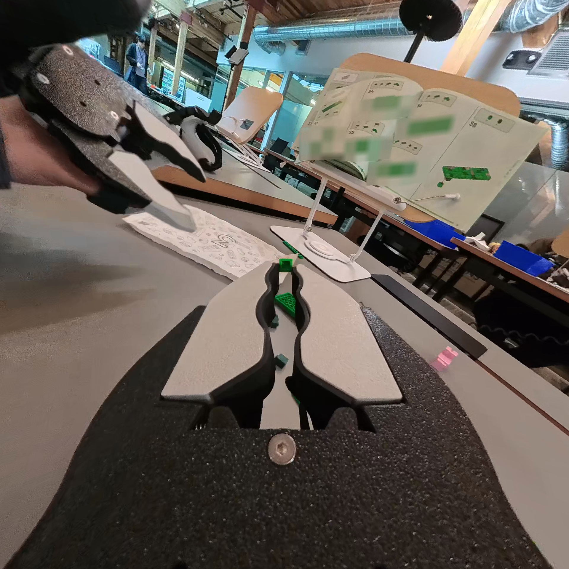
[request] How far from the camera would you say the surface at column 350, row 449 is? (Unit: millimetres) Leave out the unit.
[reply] 49
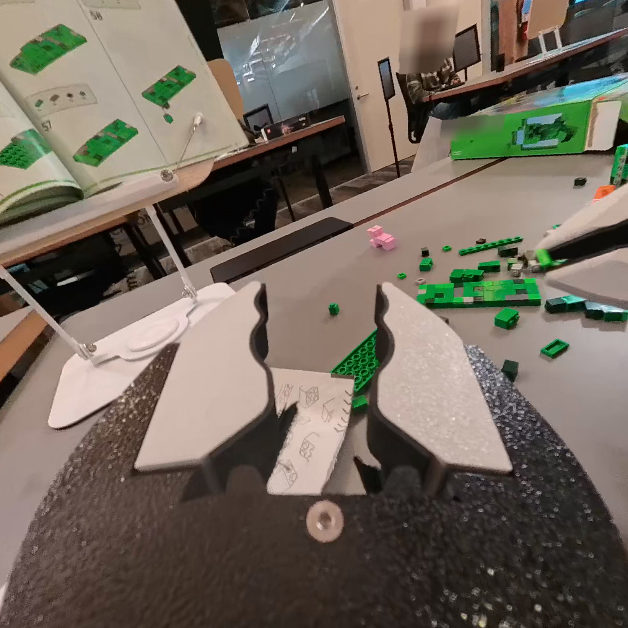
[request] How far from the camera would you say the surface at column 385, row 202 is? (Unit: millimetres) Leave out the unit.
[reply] 586
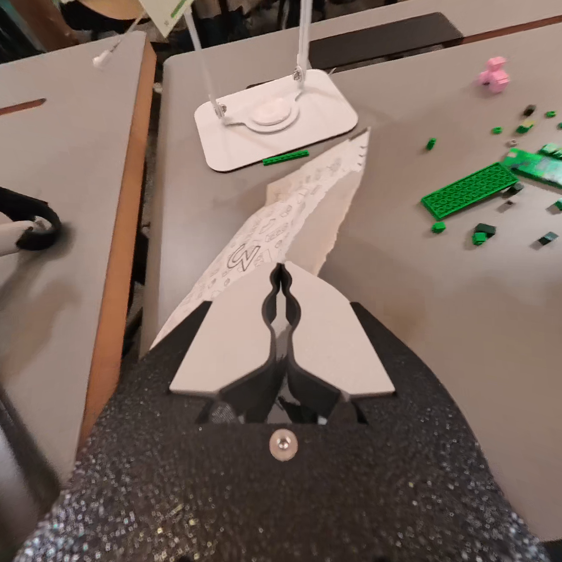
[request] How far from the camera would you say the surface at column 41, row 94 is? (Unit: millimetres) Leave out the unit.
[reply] 380
